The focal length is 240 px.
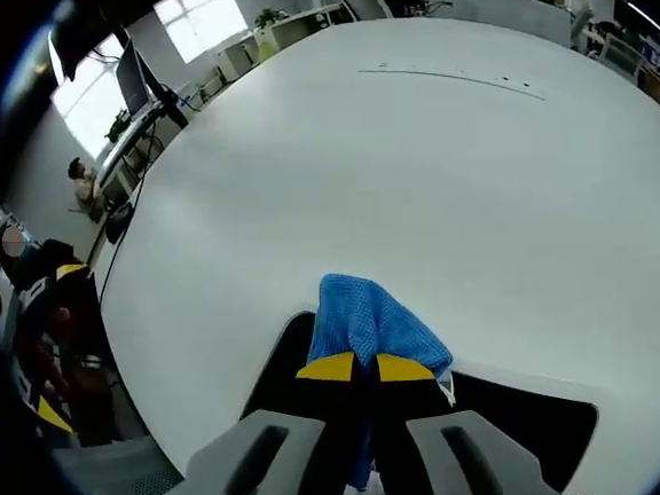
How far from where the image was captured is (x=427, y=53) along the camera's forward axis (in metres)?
0.321

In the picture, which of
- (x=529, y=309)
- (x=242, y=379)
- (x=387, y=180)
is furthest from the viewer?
(x=387, y=180)

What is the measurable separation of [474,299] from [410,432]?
0.104m

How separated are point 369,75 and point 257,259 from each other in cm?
33.4

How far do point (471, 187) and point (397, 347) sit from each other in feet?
0.454

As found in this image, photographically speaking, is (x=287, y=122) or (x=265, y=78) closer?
(x=287, y=122)

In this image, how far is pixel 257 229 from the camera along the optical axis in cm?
21.2

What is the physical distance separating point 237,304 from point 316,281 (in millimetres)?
71

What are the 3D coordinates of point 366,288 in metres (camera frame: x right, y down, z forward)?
(0.019, 0.021, 0.123)

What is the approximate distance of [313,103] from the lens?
0.306 metres

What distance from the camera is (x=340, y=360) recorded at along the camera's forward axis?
9.5 centimetres

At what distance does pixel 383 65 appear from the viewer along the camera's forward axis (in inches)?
12.72

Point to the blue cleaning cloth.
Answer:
(369, 324)

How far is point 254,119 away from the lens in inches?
13.55

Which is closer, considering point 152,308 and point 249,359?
point 249,359

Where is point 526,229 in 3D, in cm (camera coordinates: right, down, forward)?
(14.1, -1.3, 13.2)

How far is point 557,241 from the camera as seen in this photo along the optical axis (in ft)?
0.386

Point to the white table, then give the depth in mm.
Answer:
(430, 186), 176 mm

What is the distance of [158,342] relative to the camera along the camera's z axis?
0.194 m
